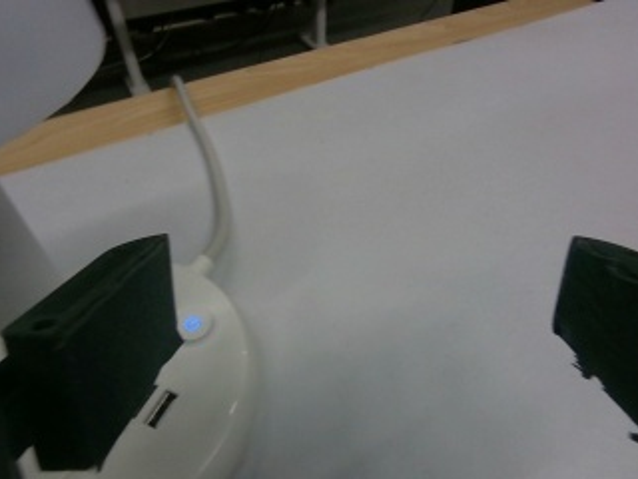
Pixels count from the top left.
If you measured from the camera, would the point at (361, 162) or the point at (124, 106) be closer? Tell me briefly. The point at (361, 162), it seems.
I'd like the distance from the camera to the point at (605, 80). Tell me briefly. Roughly 37.5 cm from the viewpoint.
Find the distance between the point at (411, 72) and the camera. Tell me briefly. 38.3 cm from the camera.
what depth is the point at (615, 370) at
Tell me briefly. Around 7.5 cm.
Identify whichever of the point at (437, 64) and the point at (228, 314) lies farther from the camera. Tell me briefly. the point at (437, 64)
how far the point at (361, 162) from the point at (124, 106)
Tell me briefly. 22.0 cm
